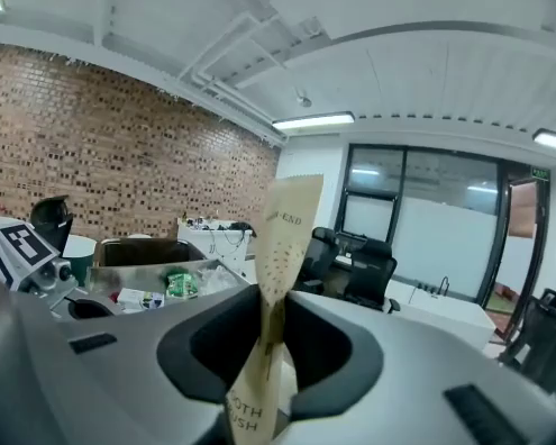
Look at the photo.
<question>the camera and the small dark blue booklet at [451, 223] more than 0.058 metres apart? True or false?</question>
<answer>not in the image</answer>
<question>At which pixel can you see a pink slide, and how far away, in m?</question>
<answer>not in this picture</answer>
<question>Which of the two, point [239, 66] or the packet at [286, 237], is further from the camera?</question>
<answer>point [239, 66]</answer>
